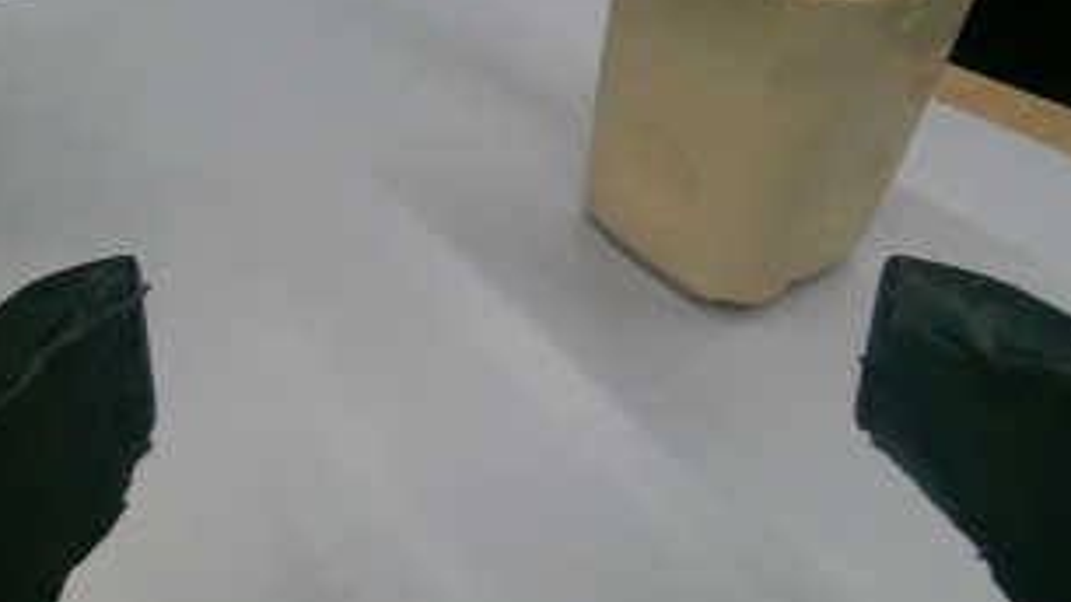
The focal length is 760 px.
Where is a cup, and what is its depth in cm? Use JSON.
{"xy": [757, 113], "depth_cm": 20.3}
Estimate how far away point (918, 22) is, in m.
0.20
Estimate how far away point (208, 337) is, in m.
0.24
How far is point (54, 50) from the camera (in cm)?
40.1
